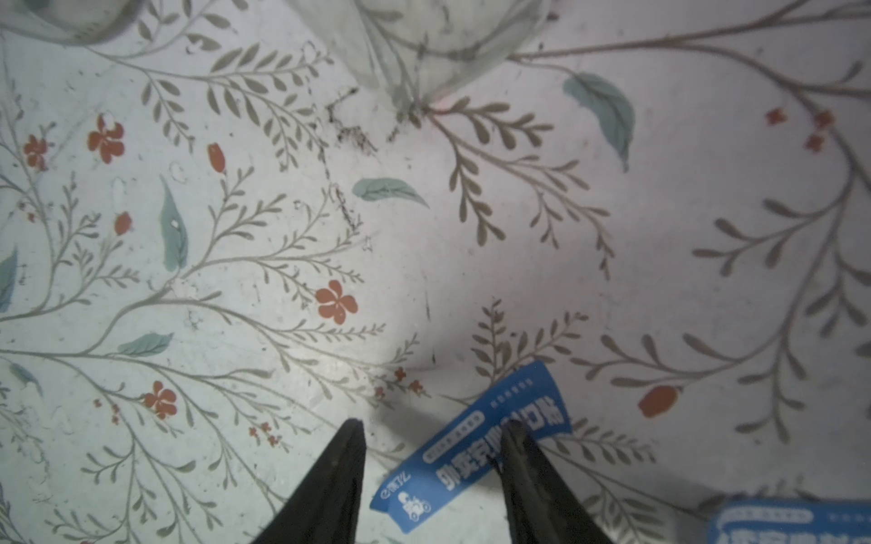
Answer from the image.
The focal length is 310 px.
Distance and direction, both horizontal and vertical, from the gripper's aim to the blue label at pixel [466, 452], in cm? Shift it 1.1 centimeters right and 0.9 centimeters down.
